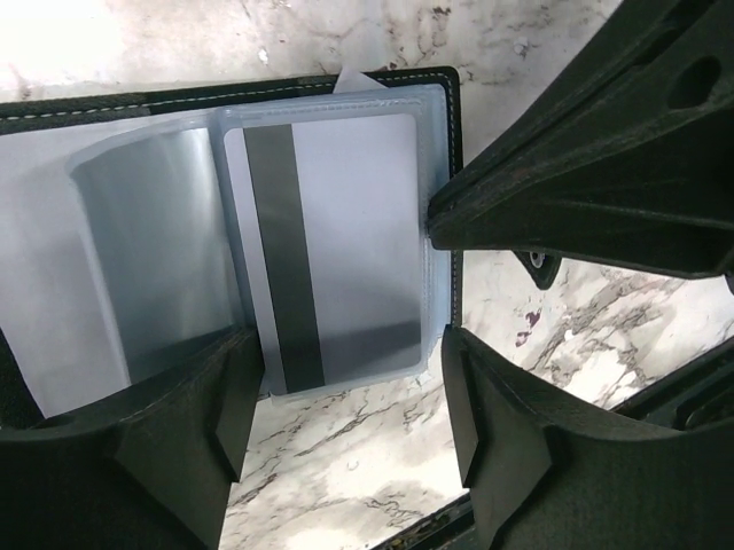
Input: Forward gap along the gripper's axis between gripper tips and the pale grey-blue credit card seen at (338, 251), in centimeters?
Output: 1.4
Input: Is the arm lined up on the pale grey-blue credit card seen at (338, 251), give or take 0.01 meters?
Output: no
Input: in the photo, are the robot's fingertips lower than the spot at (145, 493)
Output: no
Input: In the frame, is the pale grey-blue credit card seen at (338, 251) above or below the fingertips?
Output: above
